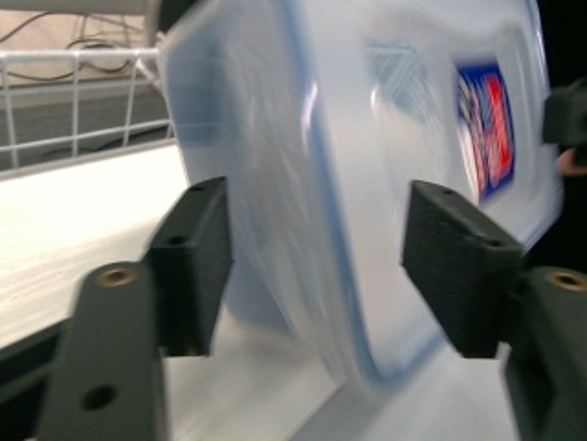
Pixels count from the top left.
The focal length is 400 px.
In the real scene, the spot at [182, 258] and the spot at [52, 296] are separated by thirty-two centimetres, point to point.
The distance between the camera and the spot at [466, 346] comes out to eight centimetres.
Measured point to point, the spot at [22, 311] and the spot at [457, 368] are forty-three centimetres apart.
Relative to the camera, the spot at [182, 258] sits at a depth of eight centimetres.
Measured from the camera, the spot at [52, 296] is thirty-four centimetres away.
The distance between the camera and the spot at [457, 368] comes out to forty-four centimetres.
